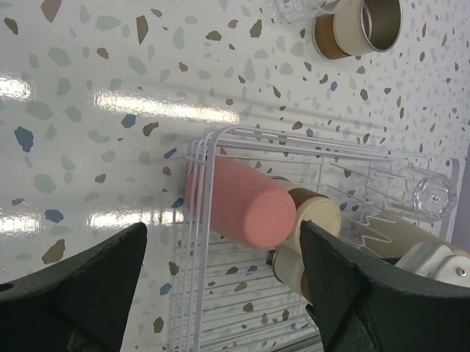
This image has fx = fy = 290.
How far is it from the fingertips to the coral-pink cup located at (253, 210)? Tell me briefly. Looks like 7.5 centimetres.
